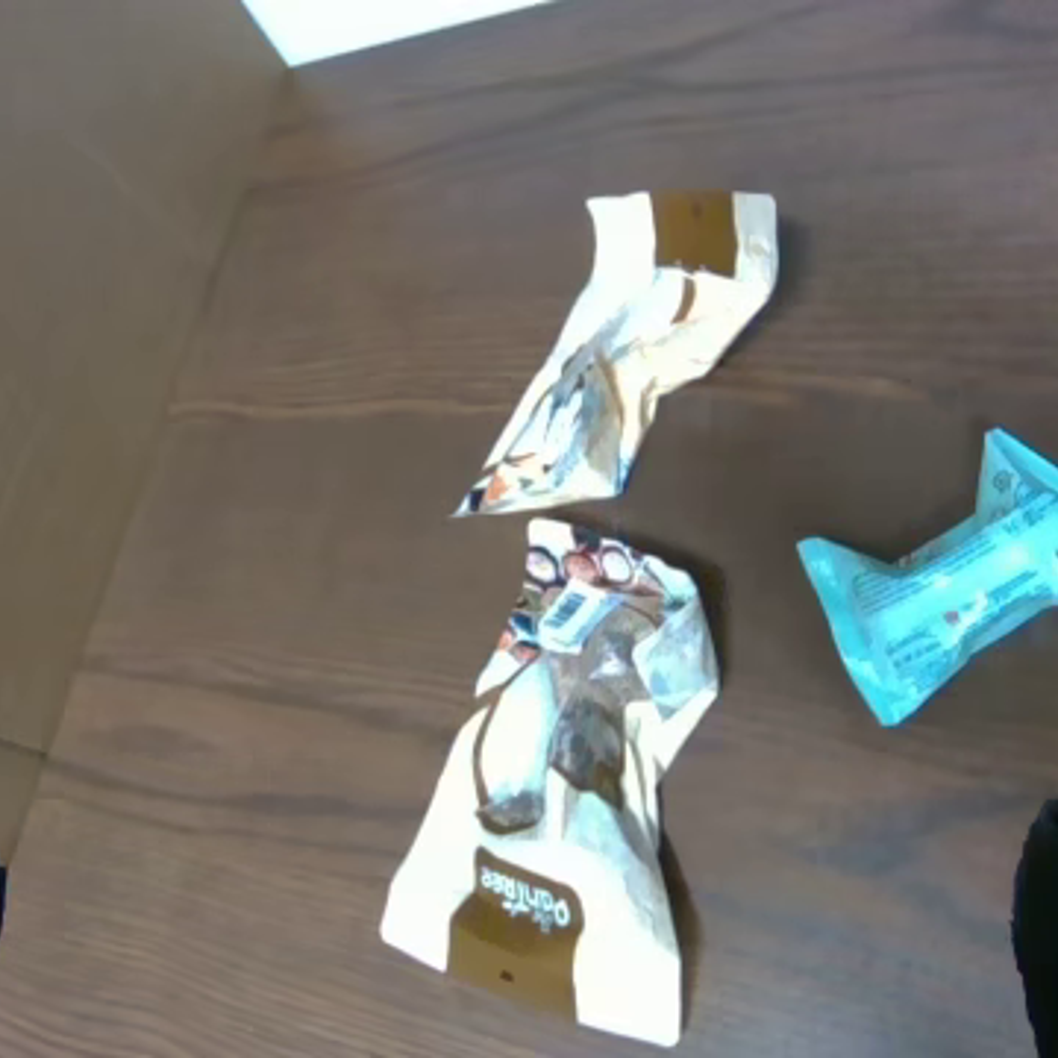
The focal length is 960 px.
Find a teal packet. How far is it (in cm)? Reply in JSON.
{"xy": [1033, 556], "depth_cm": 37.7}
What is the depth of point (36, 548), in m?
0.61
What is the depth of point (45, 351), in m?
0.62
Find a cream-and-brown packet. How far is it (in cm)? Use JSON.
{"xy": [530, 897], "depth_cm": 42.2}
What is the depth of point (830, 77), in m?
0.56
